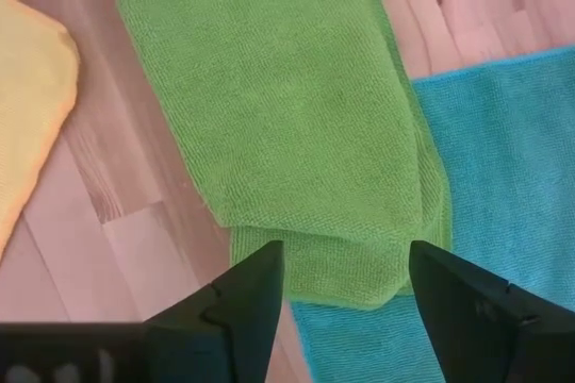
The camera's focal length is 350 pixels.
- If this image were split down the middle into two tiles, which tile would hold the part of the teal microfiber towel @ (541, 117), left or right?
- Right.
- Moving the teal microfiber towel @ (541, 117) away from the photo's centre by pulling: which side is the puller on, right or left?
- Right.
